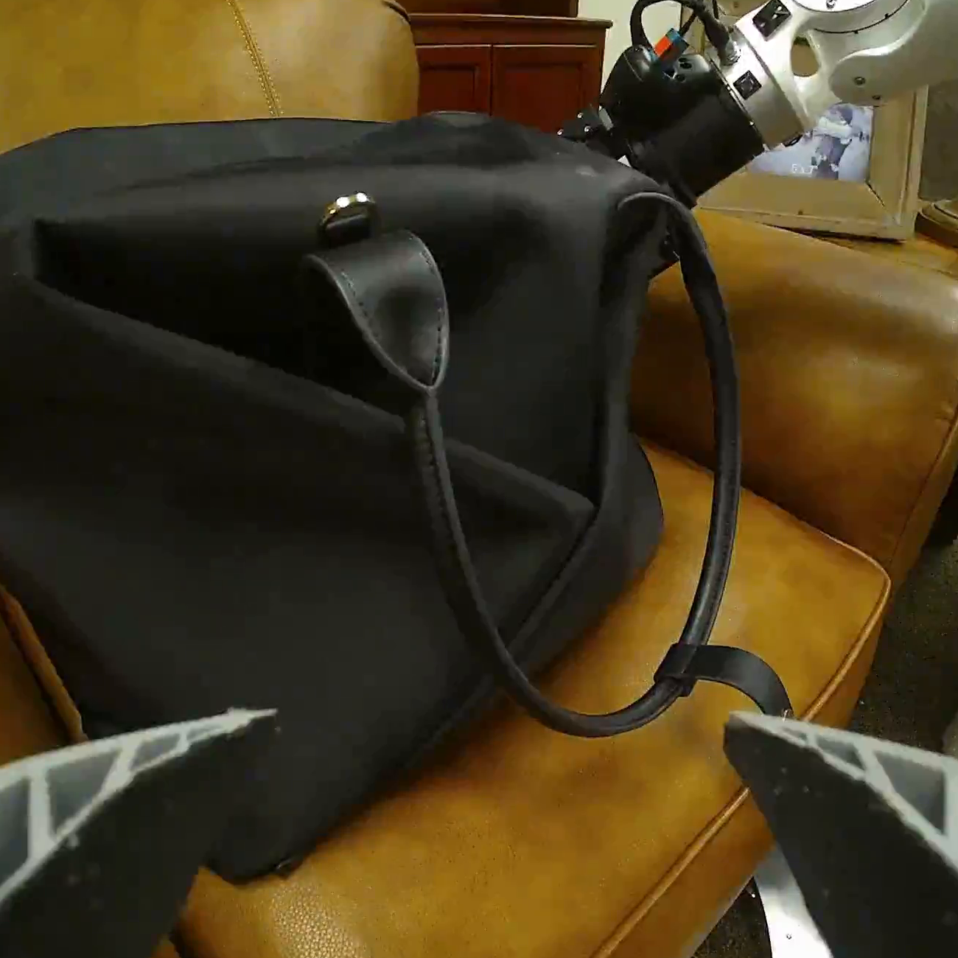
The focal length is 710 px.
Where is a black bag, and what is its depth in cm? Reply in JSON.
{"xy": [186, 403], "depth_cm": 21.0}
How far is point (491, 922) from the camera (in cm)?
32.1
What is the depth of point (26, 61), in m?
0.525
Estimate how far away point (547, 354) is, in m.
0.297
